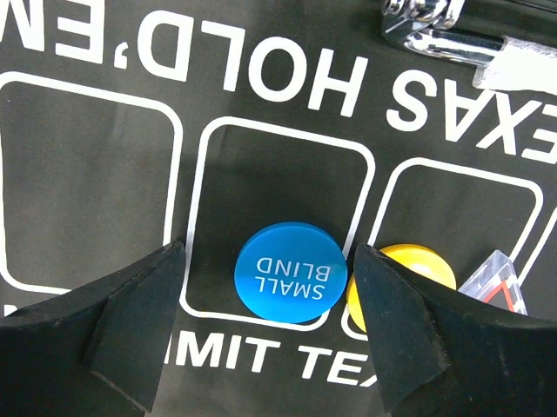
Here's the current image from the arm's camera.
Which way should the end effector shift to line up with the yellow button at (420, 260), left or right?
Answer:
right
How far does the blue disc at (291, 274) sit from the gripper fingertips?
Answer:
around 14 mm
